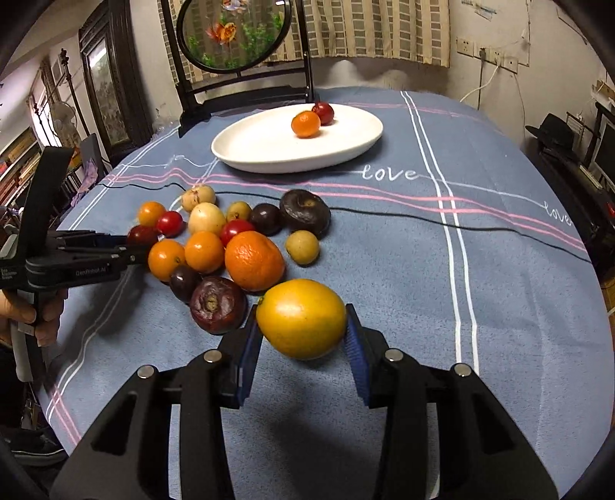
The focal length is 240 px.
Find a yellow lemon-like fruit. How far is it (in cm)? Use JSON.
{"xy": [300, 319], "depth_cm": 9.5}
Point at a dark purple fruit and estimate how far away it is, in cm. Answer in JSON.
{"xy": [216, 303], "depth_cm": 15.1}
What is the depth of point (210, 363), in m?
0.069
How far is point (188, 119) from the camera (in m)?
0.510
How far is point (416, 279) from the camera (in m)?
0.161
